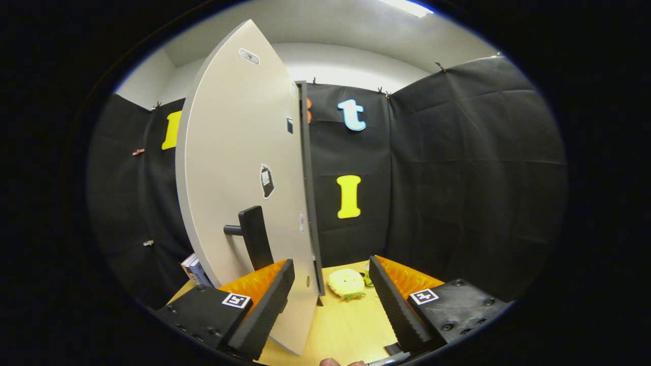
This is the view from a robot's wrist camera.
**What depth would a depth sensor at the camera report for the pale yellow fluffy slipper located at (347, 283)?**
Approximately 0.568 m.

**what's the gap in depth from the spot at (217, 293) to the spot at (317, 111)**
Close to 0.869 m.

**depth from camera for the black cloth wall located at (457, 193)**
Roughly 0.654 m from the viewpoint.

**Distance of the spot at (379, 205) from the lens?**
I'd estimate 1.068 m.

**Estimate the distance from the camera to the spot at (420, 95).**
I'd estimate 0.735 m.

